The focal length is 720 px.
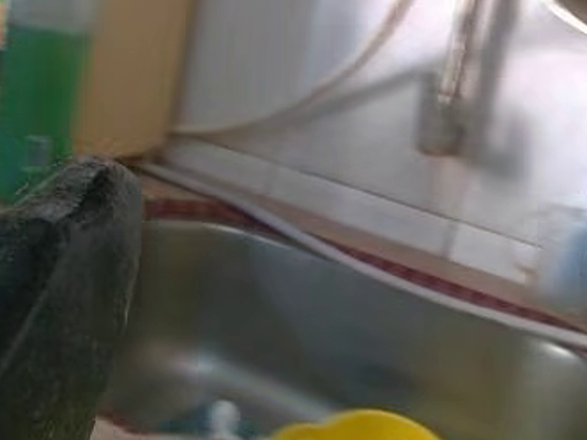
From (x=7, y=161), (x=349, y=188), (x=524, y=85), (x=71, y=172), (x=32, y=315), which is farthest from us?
(x=349, y=188)

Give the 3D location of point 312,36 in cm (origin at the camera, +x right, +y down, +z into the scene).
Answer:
(1.9, -18.0, 68.5)

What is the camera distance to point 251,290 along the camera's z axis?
2.107 ft

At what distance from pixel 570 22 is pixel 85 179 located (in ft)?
1.869

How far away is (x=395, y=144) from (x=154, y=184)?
0.231 meters

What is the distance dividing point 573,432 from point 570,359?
0.164 feet

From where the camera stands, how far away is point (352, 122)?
68.0 centimetres

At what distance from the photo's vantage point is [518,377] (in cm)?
54.9

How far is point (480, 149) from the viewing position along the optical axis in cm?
63.2

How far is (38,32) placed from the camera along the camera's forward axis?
1.637 ft

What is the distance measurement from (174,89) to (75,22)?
226 mm

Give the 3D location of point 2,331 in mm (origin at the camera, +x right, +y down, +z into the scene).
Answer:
(-25, 10, 63)

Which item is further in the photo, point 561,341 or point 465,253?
point 465,253

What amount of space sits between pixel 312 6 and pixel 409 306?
1.000ft

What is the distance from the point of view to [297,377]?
2.084ft

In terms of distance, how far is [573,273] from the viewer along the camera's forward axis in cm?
55.2

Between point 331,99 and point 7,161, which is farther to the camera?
point 331,99

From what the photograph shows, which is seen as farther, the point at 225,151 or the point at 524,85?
the point at 225,151

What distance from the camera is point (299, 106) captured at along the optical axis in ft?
2.293

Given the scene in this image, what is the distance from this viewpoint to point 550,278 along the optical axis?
56.3 centimetres

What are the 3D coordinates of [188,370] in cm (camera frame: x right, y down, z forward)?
(-9.3, 13.2, 64.8)

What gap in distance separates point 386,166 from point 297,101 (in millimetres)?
109

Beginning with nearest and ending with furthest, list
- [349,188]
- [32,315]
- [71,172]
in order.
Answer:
[32,315] < [71,172] < [349,188]
